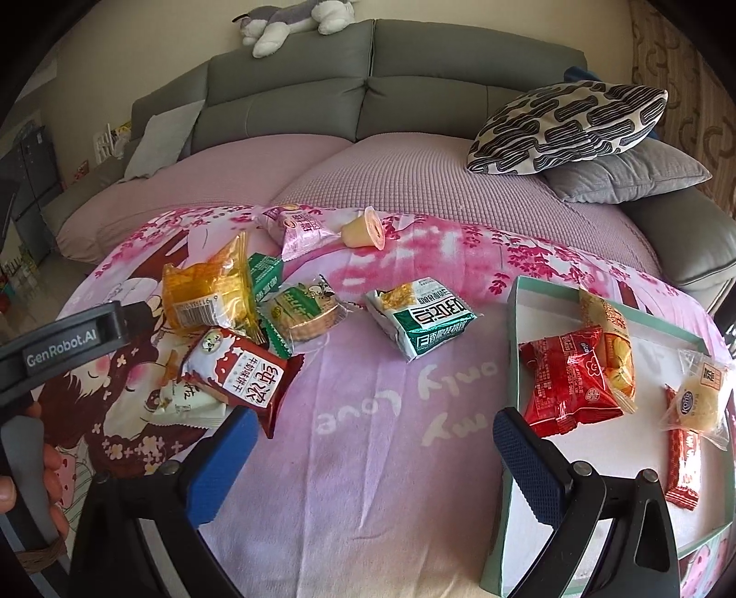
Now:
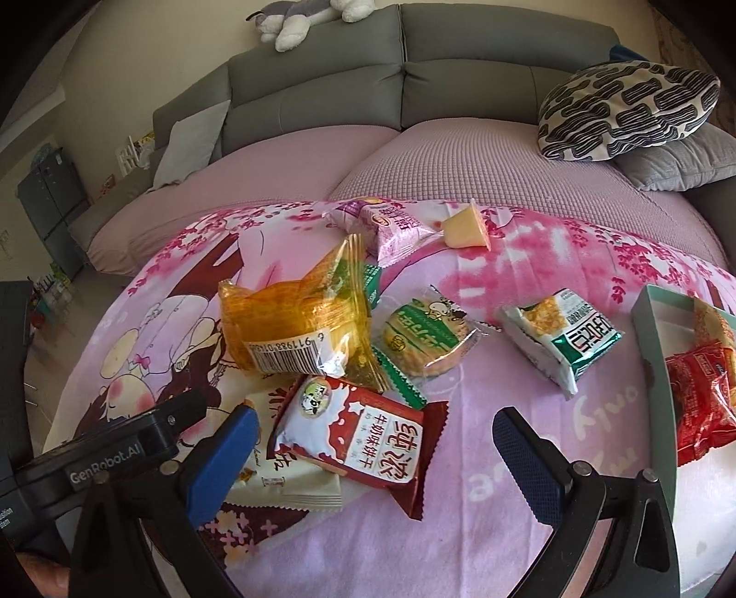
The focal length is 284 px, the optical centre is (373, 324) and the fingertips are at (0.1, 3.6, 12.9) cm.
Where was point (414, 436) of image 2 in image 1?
[275, 375]
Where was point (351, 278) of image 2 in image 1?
[238, 260]
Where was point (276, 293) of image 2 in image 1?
[194, 270]
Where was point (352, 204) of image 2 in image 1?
[273, 210]
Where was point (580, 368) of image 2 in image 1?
[421, 337]
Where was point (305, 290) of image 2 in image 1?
[209, 267]
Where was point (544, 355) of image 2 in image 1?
[390, 326]
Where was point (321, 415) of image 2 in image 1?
[213, 353]
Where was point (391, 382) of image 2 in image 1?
[269, 339]
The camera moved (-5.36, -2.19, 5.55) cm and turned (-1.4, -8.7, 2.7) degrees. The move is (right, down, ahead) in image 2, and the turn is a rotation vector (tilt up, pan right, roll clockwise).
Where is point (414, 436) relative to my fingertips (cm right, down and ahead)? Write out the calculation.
In image 1: (275, 375)
Lens distortion: too large to triangulate
Depth ≈ 12.4 cm
Right of the camera ≈ 1.9 cm
Down from the camera ≈ 5.2 cm
From the fingertips = (right, down, depth) − fingertips = (1.9, 5.2, 12.4) − (0.1, 3.6, 12.9) = (1.8, 1.6, -0.5) cm
Between the fingers? maybe
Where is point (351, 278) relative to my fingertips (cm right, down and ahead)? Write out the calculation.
In image 1: (238, 260)
Lens distortion: too large to triangulate
Depth ≈ 12.2 cm
Right of the camera = (x − centre x) × depth / focal length = (351 − 373) × 12.2 / 284 = -0.9 cm
Down from the camera = (y − centre y) × depth / focal length = (278 − 324) × 12.2 / 284 = -2.0 cm
From the fingertips = (right, down, depth) − fingertips = (-0.9, -2.0, 12.2) − (0.1, 3.6, 12.9) = (-1.0, -5.6, -0.7) cm
Between the fingers? no
